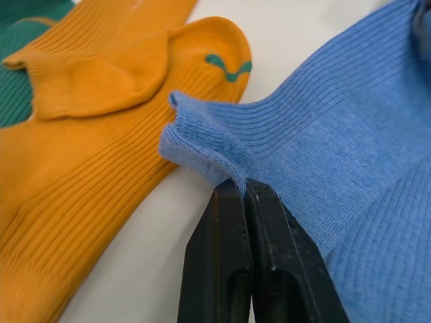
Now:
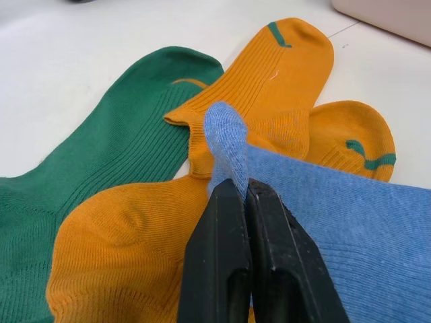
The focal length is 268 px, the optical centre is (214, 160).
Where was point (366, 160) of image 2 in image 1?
[226, 73]
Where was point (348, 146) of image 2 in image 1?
[207, 61]
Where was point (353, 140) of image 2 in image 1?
[213, 54]
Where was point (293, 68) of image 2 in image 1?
out of view
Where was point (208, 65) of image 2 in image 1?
[54, 0]
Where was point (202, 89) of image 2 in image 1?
[49, 26]
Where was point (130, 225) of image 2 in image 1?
out of view
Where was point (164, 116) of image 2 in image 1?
[3, 61]
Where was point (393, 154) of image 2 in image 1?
[250, 62]
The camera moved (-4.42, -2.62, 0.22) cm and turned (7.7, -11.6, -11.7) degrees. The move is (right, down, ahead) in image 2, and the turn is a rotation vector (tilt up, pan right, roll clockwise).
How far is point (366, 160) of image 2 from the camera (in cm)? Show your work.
Match in image 1: (226, 73)
Lens distortion: small
With the camera's turn undone = (226, 73) rotated by (-7.7, 11.6, 11.7) degrees = (294, 119)
Parallax in x = 294 - 366 = -72 px
Pixels from centre = 294 - 214 = 80 px
Depth = (focal length * move right - pixels from centre * move ahead) / parallax = (268 * (-4.42) - 80 * 0.22) / (-72) = (-1184.56 - 17.6) / (-72) = -1202.16 / (-72) = 16.7 cm
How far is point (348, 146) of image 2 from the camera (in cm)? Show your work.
Match in image 1: (207, 61)
Lens distortion: small
With the camera's turn undone = (207, 61) rotated by (-7.7, 11.6, 11.7) degrees = (277, 105)
Parallax in x = 277 - 348 = -71 px
Pixels from centre = 277 - 214 = 63 px
Depth = (focal length * move right - pixels from centre * move ahead) / parallax = (268 * (-4.42) - 63 * 0.22) / (-71) = (-1184.56 - 13.86) / (-71) = -1198.42 / (-71) = 16.9 cm
